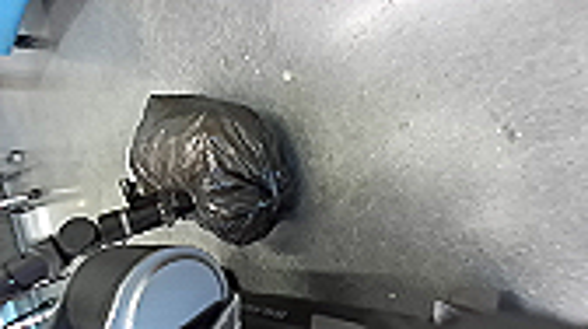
1. In this image, is the dark trash bag narrower than 0.073 metres?
Options: No | Yes
No
2. What is the longest measurement of the dark trash bag?
Options: 0.29 metres | 0.18 metres
0.29 metres
3. From this vantage point, how far off is the dark trash bag?
Options: 1.58 metres | 0.27 metres | 0.49 metres | 0.88 metres
0.49 metres
